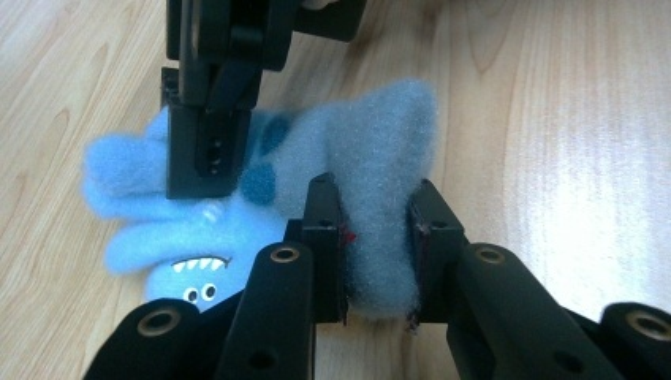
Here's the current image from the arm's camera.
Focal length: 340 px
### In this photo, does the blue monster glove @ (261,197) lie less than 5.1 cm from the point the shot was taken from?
no

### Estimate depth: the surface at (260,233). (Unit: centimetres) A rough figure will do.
10

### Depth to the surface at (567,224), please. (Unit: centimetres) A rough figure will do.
11

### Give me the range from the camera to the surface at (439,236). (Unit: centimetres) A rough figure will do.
7

